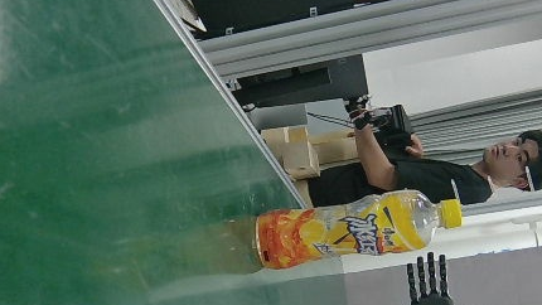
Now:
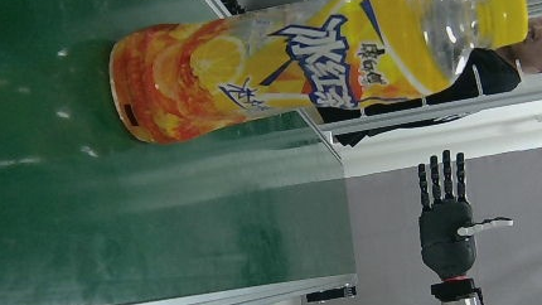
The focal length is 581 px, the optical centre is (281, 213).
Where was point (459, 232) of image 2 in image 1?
out of view
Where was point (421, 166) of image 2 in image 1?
[409, 265]
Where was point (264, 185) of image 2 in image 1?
[295, 281]
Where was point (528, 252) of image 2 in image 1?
out of view
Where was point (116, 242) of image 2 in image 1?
out of view
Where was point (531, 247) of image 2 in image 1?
out of view
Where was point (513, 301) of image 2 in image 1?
out of view
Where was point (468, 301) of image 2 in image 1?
out of view
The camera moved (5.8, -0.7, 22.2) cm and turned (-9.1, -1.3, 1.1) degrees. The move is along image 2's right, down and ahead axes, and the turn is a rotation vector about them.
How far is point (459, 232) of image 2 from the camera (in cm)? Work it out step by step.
In image 1: out of view, so can't triangulate
Estimated depth ≈ 119.6 cm
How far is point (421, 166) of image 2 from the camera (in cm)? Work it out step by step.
In image 1: (409, 265)
Lens distortion: small
With the camera's turn undone = (409, 265) rotated by (9.1, 1.3, -1.1) degrees = (423, 170)
Disparity in y = 170 − 166 = 4 px, too small to triangulate
Estimated depth ≈ 129.1 cm
